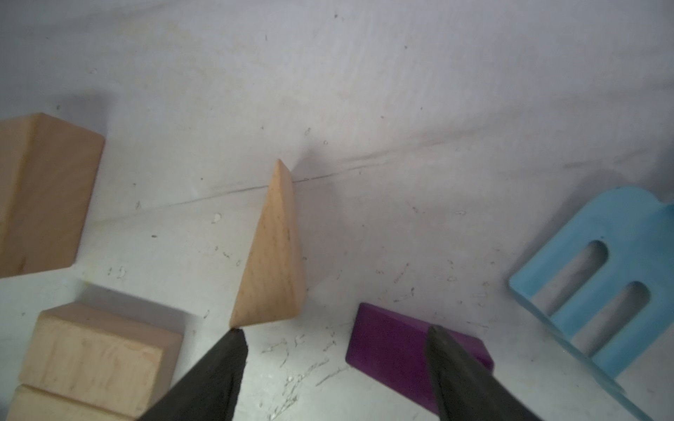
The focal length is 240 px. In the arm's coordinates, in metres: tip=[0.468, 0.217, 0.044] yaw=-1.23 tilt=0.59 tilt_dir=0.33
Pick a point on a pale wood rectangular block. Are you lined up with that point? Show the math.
Pale wood rectangular block: pixel (99, 358)
Where the gripper would land: (333, 320)
Error right in the picture: about -0.104 m
Error up in the picture: about -0.011 m
Picture right, in the arm's axes = (cos(yaw), sin(yaw)) = (cos(-1.23), sin(-1.23)) = (0.334, -0.942)
Picture up, in the arm's axes = (-sin(yaw), cos(yaw)) = (0.942, 0.334)
Move = error right * picture right + error up * picture up = -0.104 * (0.334, -0.942) + (-0.011) * (0.942, 0.334) = (-0.045, 0.094) m
Target = tip + move = (0.468, 0.217) + (-0.045, 0.094) = (0.423, 0.311) m
Distance to move = sqrt((-0.045)^2 + 0.094^2) = 0.104 m
Lined up (within 0.02 m)? 0.104 >= 0.02, so no
